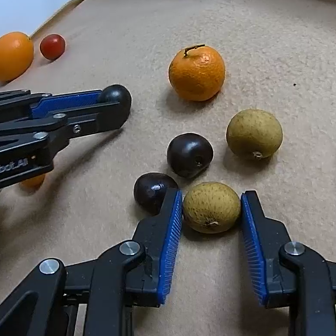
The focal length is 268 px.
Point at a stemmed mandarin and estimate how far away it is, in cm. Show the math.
Pixel: (197, 72)
Edge pixels: (168, 73), (225, 73)
Size in the image = 225 - 168 = 57 px
Real size ≈ 3.6 cm
Depth = focal length · real size / size in the image = 268 · 3.6 / 57 = 16.9 cm
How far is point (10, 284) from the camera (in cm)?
12.5
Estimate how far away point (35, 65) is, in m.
0.291
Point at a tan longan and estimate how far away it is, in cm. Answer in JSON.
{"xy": [211, 206], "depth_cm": 11.2}
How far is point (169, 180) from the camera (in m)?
0.135
